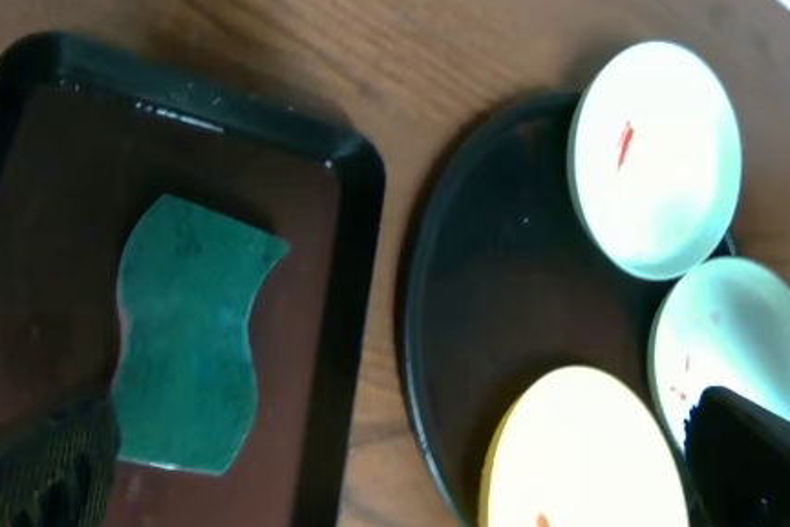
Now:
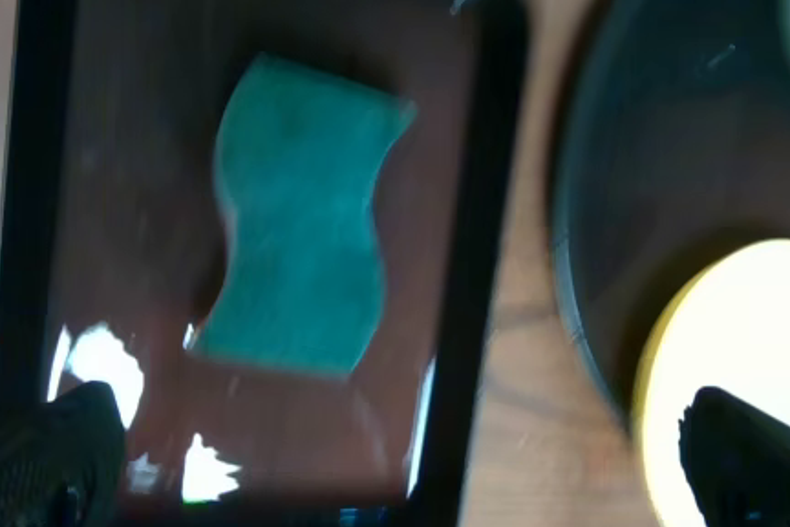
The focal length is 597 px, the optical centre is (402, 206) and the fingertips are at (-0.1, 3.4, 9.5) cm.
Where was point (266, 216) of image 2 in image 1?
[157, 323]
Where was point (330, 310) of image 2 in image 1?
[209, 411]
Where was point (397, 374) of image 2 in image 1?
[265, 484]
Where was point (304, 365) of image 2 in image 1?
[183, 462]
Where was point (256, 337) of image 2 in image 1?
[140, 434]
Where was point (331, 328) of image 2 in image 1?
[209, 429]
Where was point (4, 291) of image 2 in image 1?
out of view
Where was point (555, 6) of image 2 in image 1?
[399, 176]
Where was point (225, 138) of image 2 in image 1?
[128, 258]
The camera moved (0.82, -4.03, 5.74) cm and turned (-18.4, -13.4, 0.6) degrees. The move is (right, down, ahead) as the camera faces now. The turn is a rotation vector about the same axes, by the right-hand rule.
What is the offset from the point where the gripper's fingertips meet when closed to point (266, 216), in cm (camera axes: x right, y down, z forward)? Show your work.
Same point in image 1: (157, 323)
Lens distortion: small
With the camera's turn undone = (157, 323) rotated by (18.4, 13.4, -0.6) degrees = (311, 129)
Shift in y = 129 − 216 = -87 px
Pixels from centre = 129 − 206 = -77 px
Depth = (focal length × move down − pixels from centre × move ahead) ÷ shift = (597 × (-4.03) − (-77) × 5.74) ÷ (-87) = (-2405.91 − (-441.98)) ÷ (-87) = -1963.93 ÷ (-87) = 22.6 cm
Right of the camera = (x − centre x) × depth ÷ focal length = (266 − 402) × 22.6 ÷ 597 = -5.1 cm
Down from the camera = (y − centre y) × depth ÷ focal length = (216 − 206) × 22.6 ÷ 597 = 0.4 cm
From the fingertips = (right, down, depth) − fingertips = (-5.1, 0.4, 22.6) − (-0.1, 3.4, 9.5) = (-5.0, -3.0, 13.1) cm
Would the fingertips close on that exact spot? no
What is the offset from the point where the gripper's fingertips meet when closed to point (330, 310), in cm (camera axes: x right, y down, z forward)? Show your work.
Same point in image 1: (209, 411)
Lens distortion: small
With the camera's turn undone = (209, 411) rotated by (18.4, 13.4, -0.6) degrees = (363, 208)
Shift in y = 208 − 310 = -102 px
Pixels from centre = 208 − 206 = 2 px
Depth = (focal length × move down − pixels from centre × move ahead) ÷ shift = (597 × (-4.03) − 2 × 5.74) ÷ (-102) = (-2405.91 − 11.48) ÷ (-102) = -2417.39 ÷ (-102) = 23.7 cm
Right of the camera = (x − centre x) × depth ÷ focal length = (330 − 402) × 23.7 ÷ 597 = -2.9 cm
Down from the camera = (y − centre y) × depth ÷ focal length = (310 − 206) × 23.7 ÷ 597 = 4.1 cm
From the fingertips = (right, down, depth) − fingertips = (-2.9, 4.1, 23.7) − (-0.1, 3.4, 9.5) = (-2.8, 0.7, 14.2) cm
Would the fingertips close on that exact spot? no
